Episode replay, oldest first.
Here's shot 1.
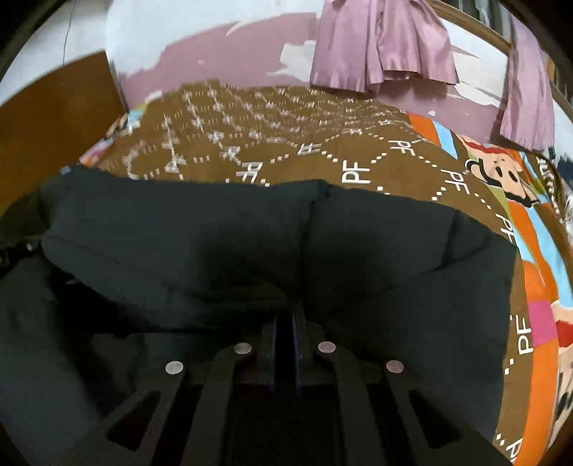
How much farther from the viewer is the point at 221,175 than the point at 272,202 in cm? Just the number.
10.5
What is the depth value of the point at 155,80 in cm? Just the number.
73.6
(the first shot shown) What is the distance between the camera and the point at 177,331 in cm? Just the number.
10.3
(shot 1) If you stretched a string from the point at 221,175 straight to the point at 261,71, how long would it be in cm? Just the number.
78.1
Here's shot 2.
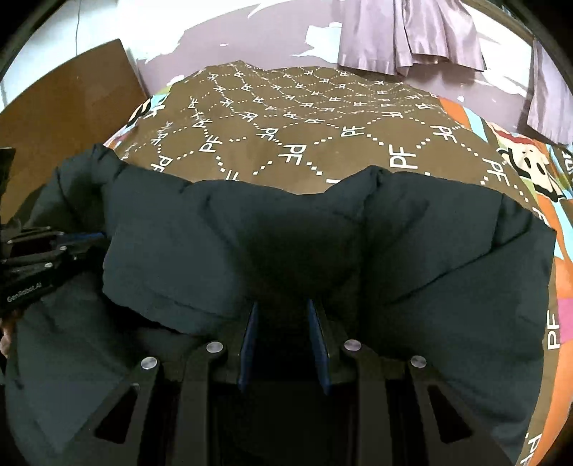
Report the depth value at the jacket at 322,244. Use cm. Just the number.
12.4
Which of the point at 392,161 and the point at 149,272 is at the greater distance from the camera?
point at 392,161
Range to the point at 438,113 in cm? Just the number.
21.5
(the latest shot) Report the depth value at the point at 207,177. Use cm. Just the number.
22.2
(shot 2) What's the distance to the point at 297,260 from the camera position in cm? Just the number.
12.2
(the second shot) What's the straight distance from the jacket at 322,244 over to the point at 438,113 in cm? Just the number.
30.1
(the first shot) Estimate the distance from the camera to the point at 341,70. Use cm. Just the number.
56.5
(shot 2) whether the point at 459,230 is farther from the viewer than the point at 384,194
no
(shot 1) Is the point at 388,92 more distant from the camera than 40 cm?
yes
